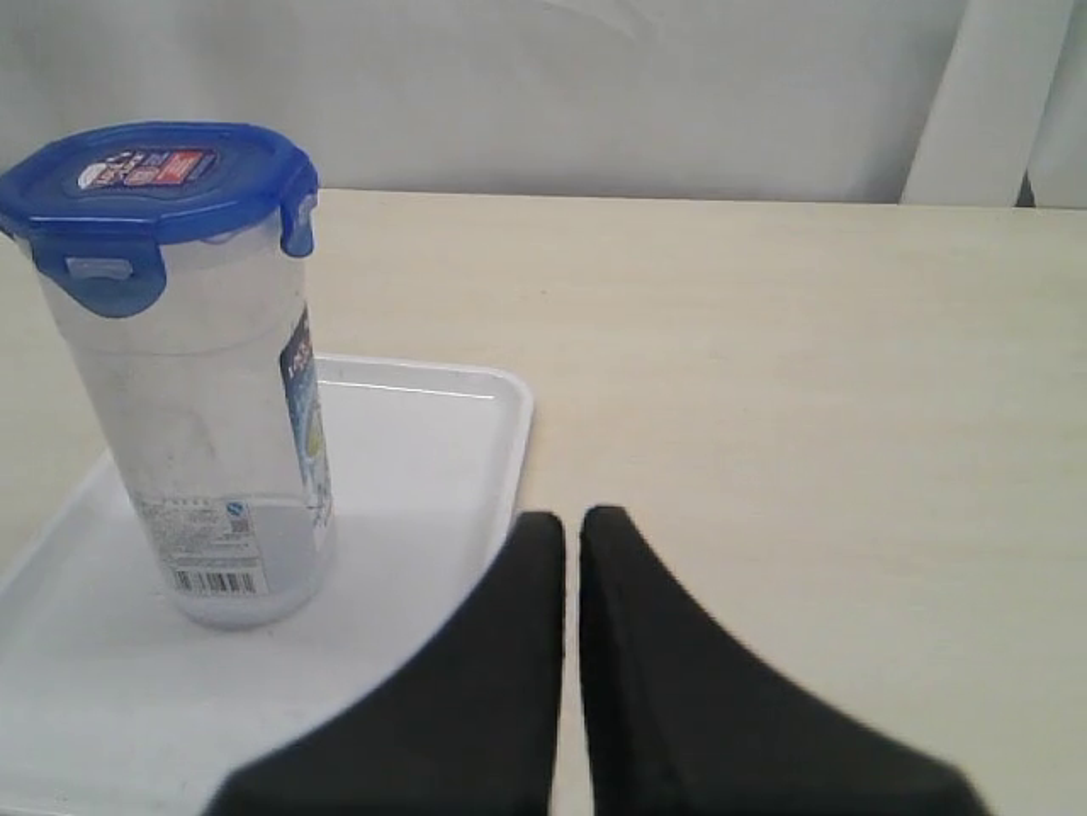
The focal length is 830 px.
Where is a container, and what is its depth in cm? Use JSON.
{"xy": [163, 233], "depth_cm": 22.7}
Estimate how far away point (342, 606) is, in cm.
35.2
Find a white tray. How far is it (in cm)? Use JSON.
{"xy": [129, 704], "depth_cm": 31.4}
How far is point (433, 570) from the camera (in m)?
0.368
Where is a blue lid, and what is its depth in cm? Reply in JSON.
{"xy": [111, 194], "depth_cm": 23.8}
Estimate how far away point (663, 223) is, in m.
0.673
